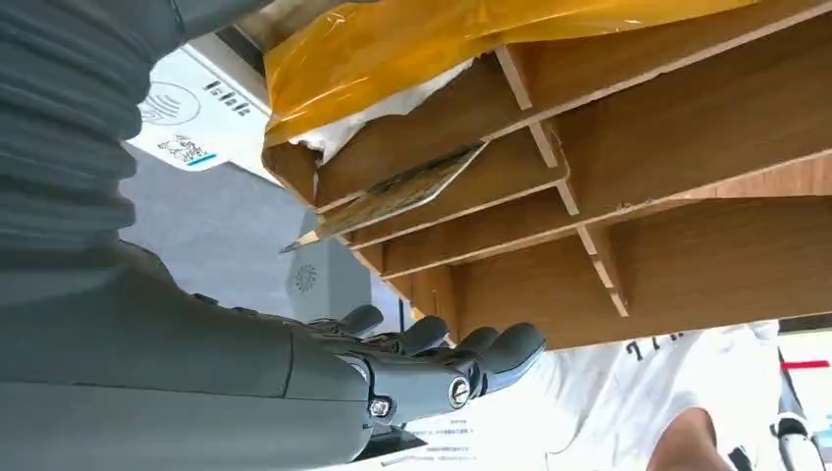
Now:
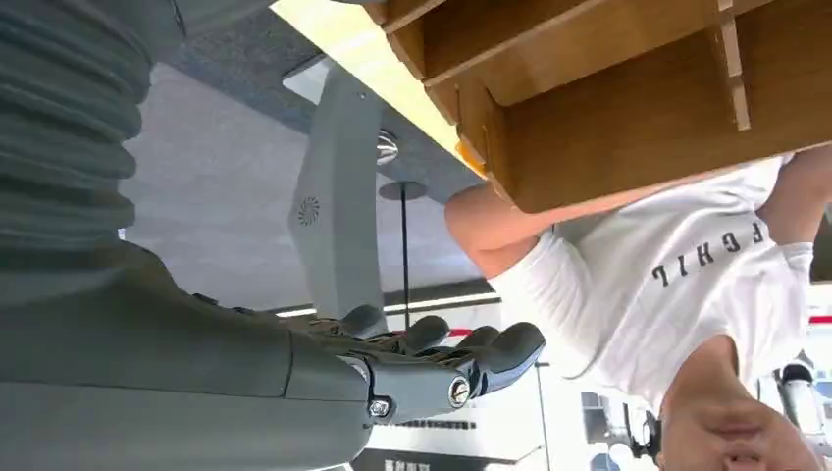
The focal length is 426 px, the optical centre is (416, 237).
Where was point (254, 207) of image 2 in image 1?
[252, 263]
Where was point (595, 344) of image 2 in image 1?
[576, 420]
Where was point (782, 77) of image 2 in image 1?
[653, 276]
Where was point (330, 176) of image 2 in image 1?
[325, 243]
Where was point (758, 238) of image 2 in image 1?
hidden
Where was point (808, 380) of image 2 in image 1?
[803, 433]
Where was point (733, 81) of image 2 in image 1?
[610, 290]
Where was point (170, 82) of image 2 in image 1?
hidden
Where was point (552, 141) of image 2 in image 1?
[494, 302]
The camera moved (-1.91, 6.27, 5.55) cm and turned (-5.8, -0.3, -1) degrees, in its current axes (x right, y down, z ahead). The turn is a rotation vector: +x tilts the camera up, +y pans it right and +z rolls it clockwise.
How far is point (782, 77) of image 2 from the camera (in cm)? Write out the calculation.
Match in image 1: (653, 276)
Lens distortion: small
With the camera's turn undone = (653, 276) rotated by (5.8, 0.3, 1) degrees = (654, 237)
Parallax in y = 237 − 77 = 160 px
Pixels from centre = 237 − 237 = 0 px
Depth = (focal length × move down − pixels from centre × move ahead) ÷ parallax = (426 × 6.27 − 0 × 5.55) ÷ 160 = (2671.02 − 0) ÷ 160 = 2671.02 ÷ 160 = 16.7 cm
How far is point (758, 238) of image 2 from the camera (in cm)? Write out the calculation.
Match in image 1: hidden, so can't triangulate
Estimated depth ≈ 67.8 cm
